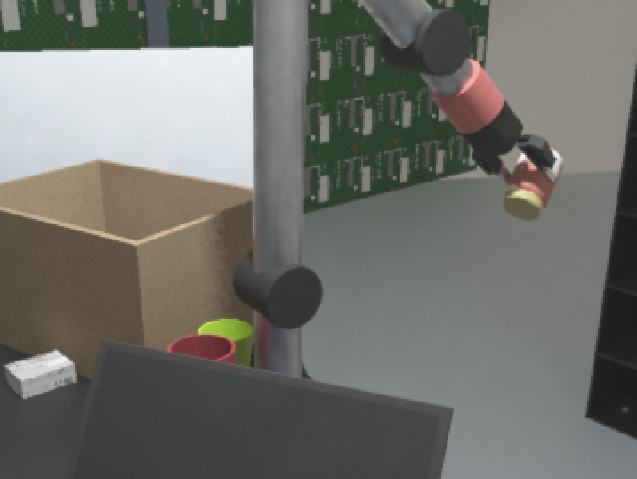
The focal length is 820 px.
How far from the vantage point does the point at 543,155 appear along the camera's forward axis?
3.701 ft

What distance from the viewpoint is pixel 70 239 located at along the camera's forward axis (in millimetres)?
1076

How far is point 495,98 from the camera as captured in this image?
1094mm

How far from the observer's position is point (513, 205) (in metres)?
1.19

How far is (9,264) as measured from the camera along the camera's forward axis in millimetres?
1171
